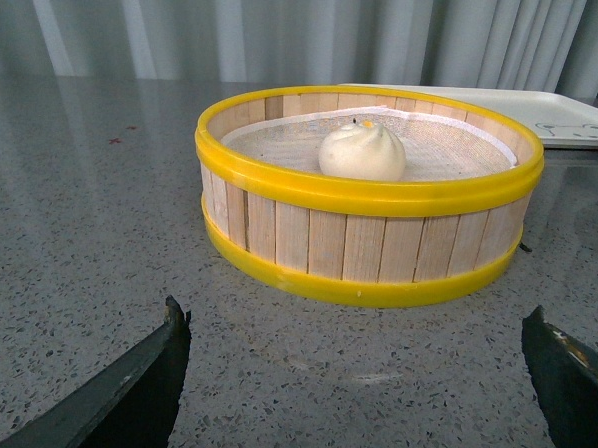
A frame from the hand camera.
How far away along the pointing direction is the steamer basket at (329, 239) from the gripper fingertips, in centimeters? 8.4cm.
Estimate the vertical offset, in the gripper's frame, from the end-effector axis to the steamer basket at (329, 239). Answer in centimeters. Down: 2.1cm.
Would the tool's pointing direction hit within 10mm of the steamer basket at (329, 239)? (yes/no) No.
